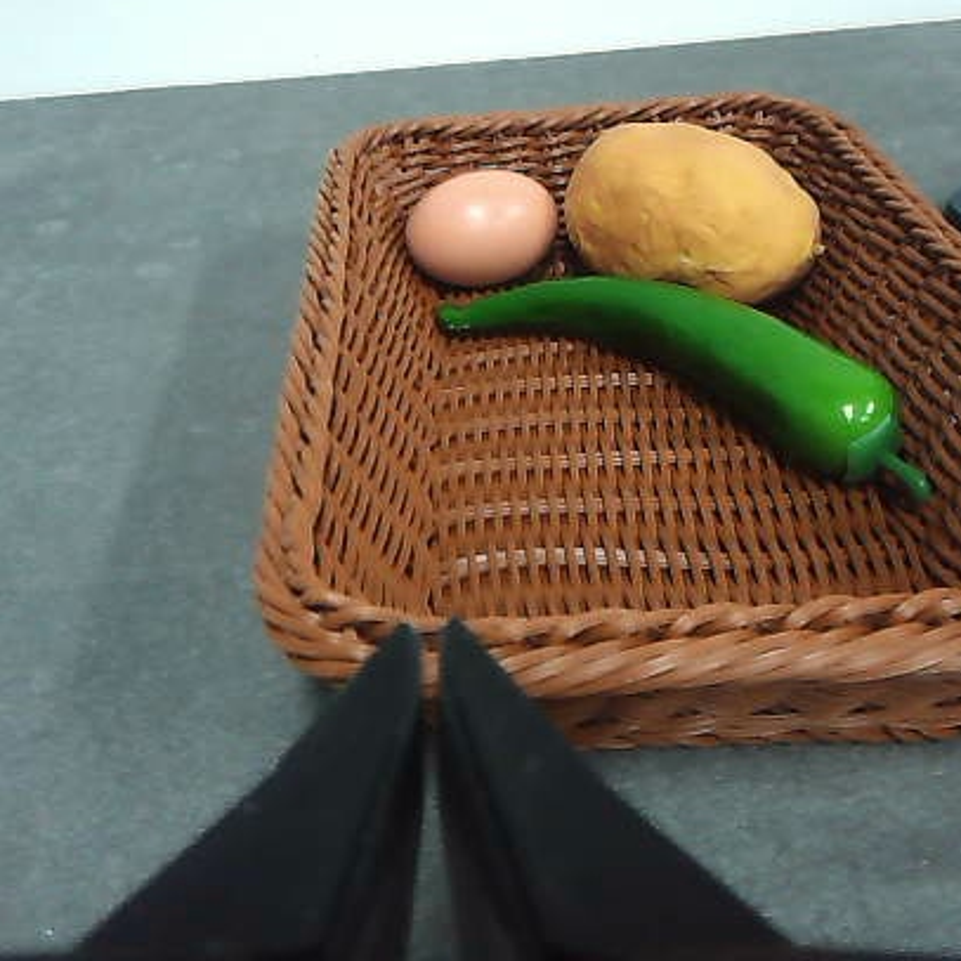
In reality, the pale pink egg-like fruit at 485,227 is 2.2 inches wide.
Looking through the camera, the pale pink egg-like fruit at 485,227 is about 15.6 inches away.
